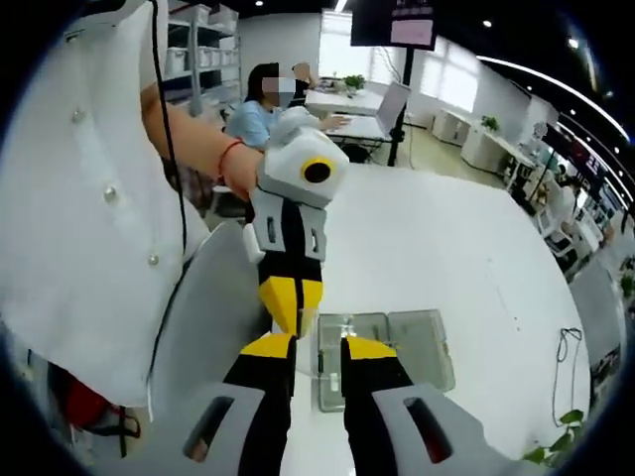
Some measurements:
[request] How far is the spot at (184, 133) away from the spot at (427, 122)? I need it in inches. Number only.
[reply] 208.0
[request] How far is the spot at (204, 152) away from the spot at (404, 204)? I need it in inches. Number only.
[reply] 22.1
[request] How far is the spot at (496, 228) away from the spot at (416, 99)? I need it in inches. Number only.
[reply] 182.1
